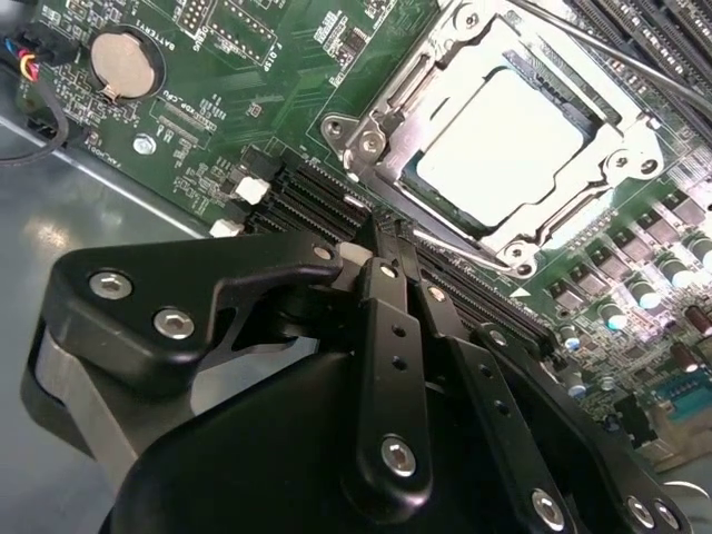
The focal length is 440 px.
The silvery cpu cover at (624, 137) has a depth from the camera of 143 mm.
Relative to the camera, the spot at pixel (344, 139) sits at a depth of 152 mm.
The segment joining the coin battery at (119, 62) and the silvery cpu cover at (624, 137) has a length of 164 mm.
